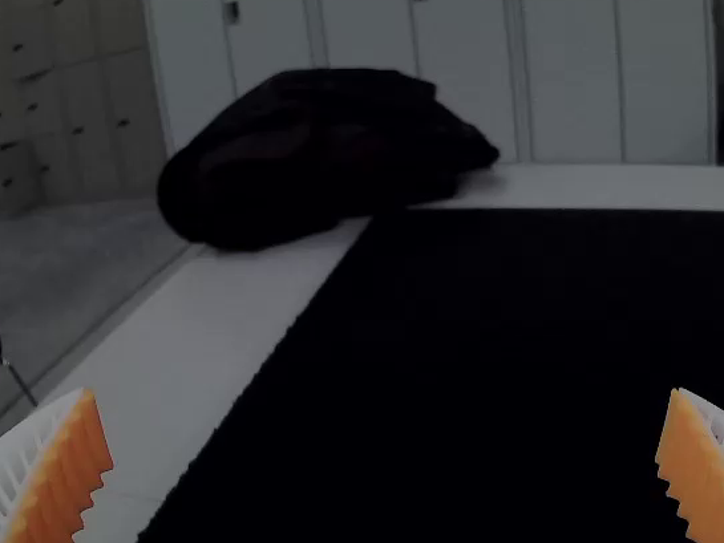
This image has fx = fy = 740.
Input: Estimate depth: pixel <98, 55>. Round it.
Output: 3.8 meters
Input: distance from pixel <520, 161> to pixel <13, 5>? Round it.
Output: 3.2 meters
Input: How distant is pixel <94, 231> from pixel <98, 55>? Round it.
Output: 1.0 meters
